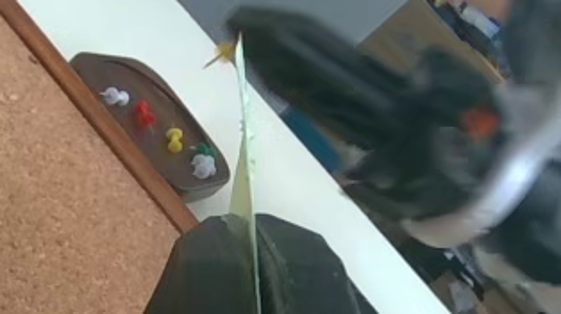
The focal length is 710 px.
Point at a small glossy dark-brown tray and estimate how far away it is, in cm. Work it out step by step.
Position in the image: (120, 72)
Edge pixels: (103, 56), (215, 190)
Size in pixels = √((215 − 103)² + (190 − 56)²) = 175 px
Actual size ≈ 9.2 cm
Distance = focal length × actual size / size in pixels = 710 × 9.2 / 175 = 37.3 cm
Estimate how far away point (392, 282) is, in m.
0.515
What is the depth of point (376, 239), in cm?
56.8
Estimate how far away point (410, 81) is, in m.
0.268
